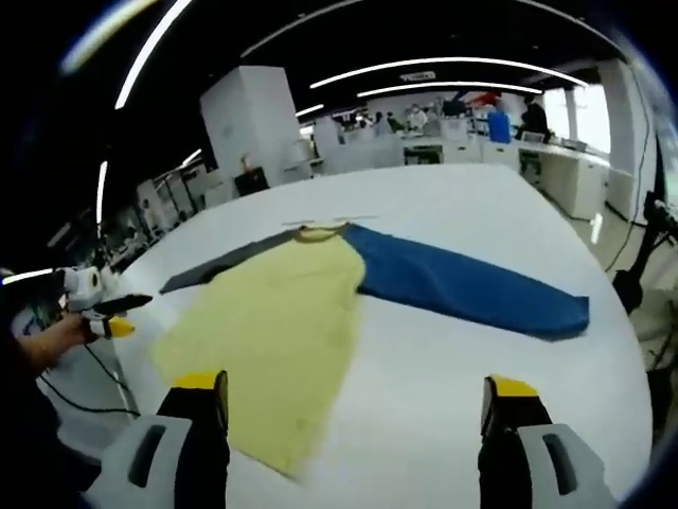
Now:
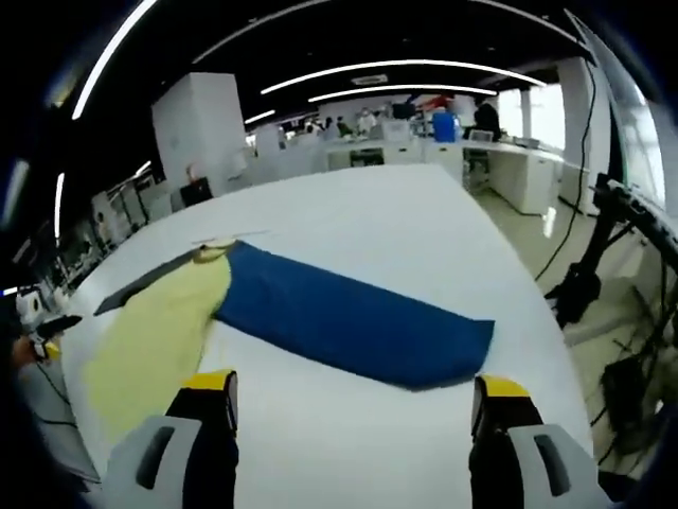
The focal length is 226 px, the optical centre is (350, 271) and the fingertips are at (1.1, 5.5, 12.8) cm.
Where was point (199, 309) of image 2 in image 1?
[332, 283]
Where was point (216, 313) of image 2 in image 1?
[361, 287]
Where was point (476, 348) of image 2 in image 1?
[580, 317]
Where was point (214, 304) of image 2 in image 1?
[355, 280]
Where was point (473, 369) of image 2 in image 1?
[580, 330]
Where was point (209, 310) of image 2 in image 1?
[349, 284]
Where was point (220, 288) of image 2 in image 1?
[353, 265]
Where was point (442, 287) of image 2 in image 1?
[539, 269]
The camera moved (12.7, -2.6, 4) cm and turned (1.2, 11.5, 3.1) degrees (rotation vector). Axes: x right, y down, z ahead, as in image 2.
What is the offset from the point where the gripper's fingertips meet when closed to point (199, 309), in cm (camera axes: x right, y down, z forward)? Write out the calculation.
In image 1: (332, 283)
Lens distortion: too large to triangulate
Estimated depth ~ 26.8 cm
Right of the camera ~ -21.6 cm
Down from the camera ~ 5.4 cm
Offset = (right, down, depth) - fingertips = (-21.6, 5.4, 26.8) - (1.1, 5.5, 12.8) = (-22.7, -0.1, 14.0) cm
Between the fingers? no
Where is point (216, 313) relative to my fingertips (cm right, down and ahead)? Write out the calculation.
In image 1: (361, 287)
Lens distortion: too large to triangulate
Estimated depth ~ 25.2 cm
Right of the camera ~ -17.4 cm
Down from the camera ~ 5.4 cm
Offset = (right, down, depth) - fingertips = (-17.4, 5.4, 25.2) - (1.1, 5.5, 12.8) = (-18.5, -0.1, 12.4) cm
Between the fingers? no
